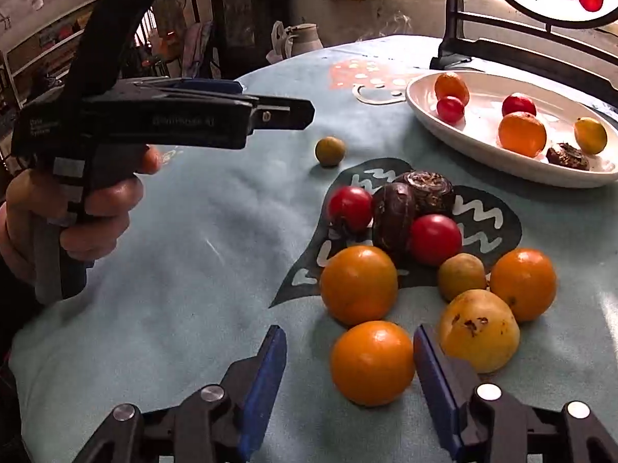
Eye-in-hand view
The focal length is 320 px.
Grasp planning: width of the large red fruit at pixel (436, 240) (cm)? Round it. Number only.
3

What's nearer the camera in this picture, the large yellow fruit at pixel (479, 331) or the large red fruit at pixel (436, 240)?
large yellow fruit

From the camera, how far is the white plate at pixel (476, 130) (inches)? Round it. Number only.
11

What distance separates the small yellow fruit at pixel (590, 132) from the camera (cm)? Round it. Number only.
24

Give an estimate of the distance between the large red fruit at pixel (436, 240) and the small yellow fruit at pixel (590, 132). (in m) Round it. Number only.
0.24

